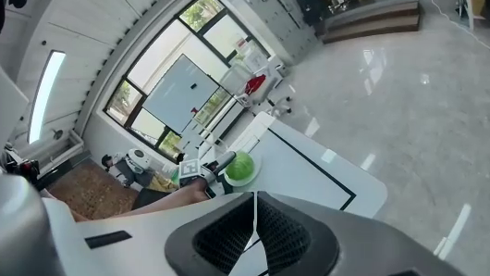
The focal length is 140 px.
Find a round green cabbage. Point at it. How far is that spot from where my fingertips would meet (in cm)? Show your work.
Where the fingertips would meet: at (245, 190), depth ≈ 10.7 cm
Round green cabbage: at (241, 167), depth ≈ 43.8 cm
Forward = object depth - fingertip depth = 43.8 - 10.7 = 33.1 cm
Right of the fingertips ≈ -3.2 cm
Down from the fingertips ≈ 8.5 cm
Total distance = √(forward² + right² + down²) = √(33.1² + (-3.2)² + 8.5²) = 34.3 cm
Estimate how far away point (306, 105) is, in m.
1.741
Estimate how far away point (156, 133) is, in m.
2.826
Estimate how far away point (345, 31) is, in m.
1.947
